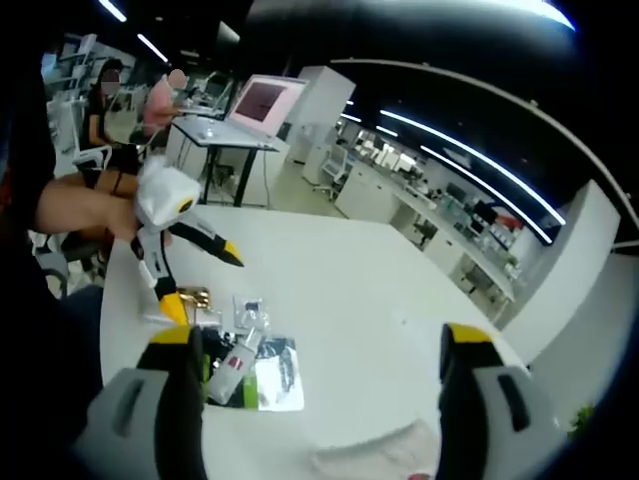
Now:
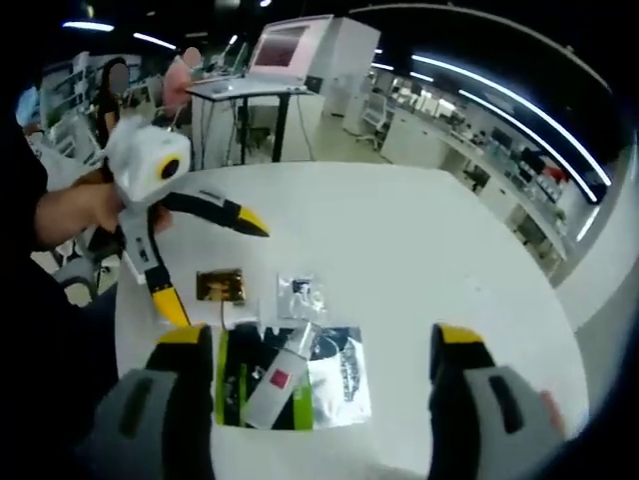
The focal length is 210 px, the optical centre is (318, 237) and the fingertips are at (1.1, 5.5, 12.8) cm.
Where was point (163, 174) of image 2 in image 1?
[181, 209]
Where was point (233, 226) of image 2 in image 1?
[218, 255]
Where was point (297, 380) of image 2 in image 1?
[246, 369]
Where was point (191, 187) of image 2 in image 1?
[191, 220]
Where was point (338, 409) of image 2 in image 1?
[278, 397]
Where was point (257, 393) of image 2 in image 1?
[216, 376]
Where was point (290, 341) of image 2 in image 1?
[242, 340]
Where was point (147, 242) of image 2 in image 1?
[160, 256]
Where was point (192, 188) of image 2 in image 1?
[192, 221]
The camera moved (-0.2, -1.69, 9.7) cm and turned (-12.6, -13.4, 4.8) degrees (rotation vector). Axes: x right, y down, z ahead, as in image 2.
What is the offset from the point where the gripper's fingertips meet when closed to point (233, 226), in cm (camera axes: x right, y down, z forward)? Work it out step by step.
Match in image 1: (218, 255)
Lens distortion: too large to triangulate
Depth by eye: about 23.6 cm
Right of the camera: about -10.2 cm
Down from the camera: about -1.4 cm
Offset = (right, down, depth) - fingertips = (-10.2, -1.4, 23.6) - (1.1, 5.5, 12.8) = (-11.3, -6.9, 10.8) cm
Is that point where the fingertips would close? no
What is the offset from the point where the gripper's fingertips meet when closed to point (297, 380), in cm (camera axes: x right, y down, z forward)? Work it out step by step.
Match in image 1: (246, 369)
Lens distortion: noticeable, but triangulation still works here
Corrected for the turn = (246, 369) rotated by (12.6, 13.4, -4.8) degrees = (310, 310)
Parallax in y = 310 - 380 = -70 px
Pixels from centre = 310 - 237 = 73 px
Depth = (focal length * move down - pixels from centre * move ahead) / parallax = (210 * (-1.69) - 73 * 9.7) / (-70) = (-354.9 - 708.1) / (-70) = -1063 / (-70) = 15.2 cm
Right of the camera: about -1.9 cm
Down from the camera: about 12.5 cm
Offset = (right, down, depth) - fingertips = (-1.9, 12.5, 15.2) - (1.1, 5.5, 12.8) = (-3.0, 7.0, 2.4) cm
Is that point where the fingertips would close? no
